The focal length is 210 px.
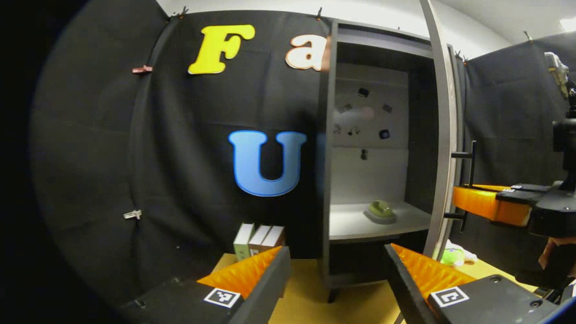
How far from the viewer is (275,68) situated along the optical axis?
88.4 centimetres

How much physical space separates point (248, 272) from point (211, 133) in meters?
0.842

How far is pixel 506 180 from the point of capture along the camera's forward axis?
526 mm

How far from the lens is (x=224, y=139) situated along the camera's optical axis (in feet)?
2.873

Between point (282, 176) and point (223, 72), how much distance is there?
606 mm

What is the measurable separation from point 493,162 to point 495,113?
0.923 feet

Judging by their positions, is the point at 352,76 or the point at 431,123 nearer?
the point at 431,123

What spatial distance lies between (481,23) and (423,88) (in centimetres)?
138.9

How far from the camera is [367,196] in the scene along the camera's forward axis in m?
0.759

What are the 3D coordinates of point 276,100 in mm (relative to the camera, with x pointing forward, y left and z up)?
(894, 61, 310)

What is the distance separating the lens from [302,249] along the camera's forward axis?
92.3 centimetres

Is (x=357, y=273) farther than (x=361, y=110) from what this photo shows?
No

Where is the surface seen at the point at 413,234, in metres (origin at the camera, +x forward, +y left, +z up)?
(0.644, -0.462, -0.327)

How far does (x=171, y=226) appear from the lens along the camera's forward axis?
846mm

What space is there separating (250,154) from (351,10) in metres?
1.138

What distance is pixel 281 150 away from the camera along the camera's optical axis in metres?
0.906

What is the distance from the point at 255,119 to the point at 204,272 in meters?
0.909

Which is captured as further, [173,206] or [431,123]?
[173,206]

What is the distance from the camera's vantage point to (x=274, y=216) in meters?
0.911

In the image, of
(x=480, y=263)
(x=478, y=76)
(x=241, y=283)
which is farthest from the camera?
(x=478, y=76)

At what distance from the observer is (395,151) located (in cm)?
74.0

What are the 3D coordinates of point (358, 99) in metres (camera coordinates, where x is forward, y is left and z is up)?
(0.734, -0.264, 0.275)

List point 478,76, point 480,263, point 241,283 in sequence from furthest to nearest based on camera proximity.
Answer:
point 478,76, point 480,263, point 241,283
